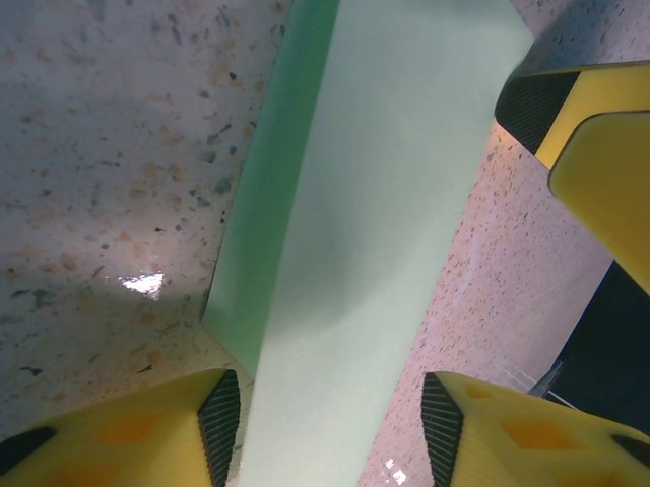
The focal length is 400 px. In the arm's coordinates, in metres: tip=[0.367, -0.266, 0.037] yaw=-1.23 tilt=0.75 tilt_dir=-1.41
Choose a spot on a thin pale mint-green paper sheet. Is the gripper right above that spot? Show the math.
Thin pale mint-green paper sheet: pixel (389, 151)
Spot straight below the gripper: (268, 329)
Gap right in the image ≈ 0.038 m
Gap up in the image ≈ 0.043 m
Image right, in the arm's axes = (cos(yaw), sin(yaw)) = (cos(-1.23), sin(-1.23)) = (0.334, -0.942)
Image up, in the arm's axes = (-sin(yaw), cos(yaw)) = (0.942, 0.334)
Move = gap right * image right + gap up * image up = 0.038 * (0.334, -0.942) + 0.043 * (0.942, 0.334) = (0.053, -0.021) m
Goal = tip + move = (0.367, -0.266) + (0.053, -0.021) = (0.420, -0.287) m
Length of the move = sqrt(0.053^2 + (-0.021)^2) = 0.057 m
Lined up (within 0.02 m)? 0.057 >= 0.02, so no
